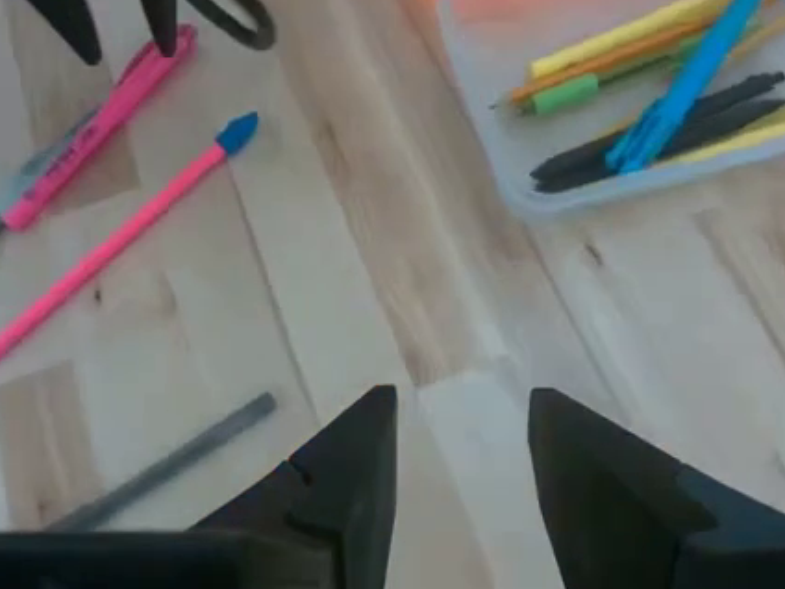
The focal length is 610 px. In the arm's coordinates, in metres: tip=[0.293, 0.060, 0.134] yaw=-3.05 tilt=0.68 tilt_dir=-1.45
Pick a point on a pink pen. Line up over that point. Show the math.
Pink pen: pixel (149, 69)
Where the gripper would land: (440, 466)
Offset right in the picture ≈ -0.150 m
Offset up in the picture ≈ 0.200 m
Picture right, in the arm's axes = (cos(yaw), sin(yaw)) = (cos(-3.05), sin(-3.05)) = (-0.996, -0.091)
Picture up, in the arm's axes = (-sin(yaw), cos(yaw)) = (0.091, -0.996)
Move = offset right × picture right + offset up × picture up = -0.150 × (-0.996, -0.091) + 0.200 × (0.091, -0.996) = (0.168, -0.186) m
Target = tip + move = (0.293, 0.060) + (0.168, -0.186) = (0.461, -0.126) m
Distance to move = √(0.168² + (-0.186)²) = 0.251 m
Lined up before the move (within 0.02 m)? 0.251 ≥ 0.02, so no
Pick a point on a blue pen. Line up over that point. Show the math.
Blue pen: pixel (647, 137)
Where the gripper would land: (440, 466)
Offset right in the picture ≈ 0.094 m
Offset up in the picture ≈ 0.143 m
Picture right, in the arm's axes = (cos(yaw), sin(yaw)) = (cos(-3.05), sin(-3.05)) = (-0.996, -0.091)
Picture up, in the arm's axes = (-sin(yaw), cos(yaw)) = (0.091, -0.996)
Move = offset right × picture right + offset up × picture up = 0.094 × (-0.996, -0.091) + 0.143 × (0.091, -0.996) = (-0.081, -0.151) m
Target = tip + move = (0.293, 0.060) + (-0.081, -0.151) = (0.212, -0.091) m
Distance to move = √((-0.081)² + (-0.151)²) = 0.171 m
Lined up before the move (within 0.02 m)? 0.171 ≥ 0.02, so no
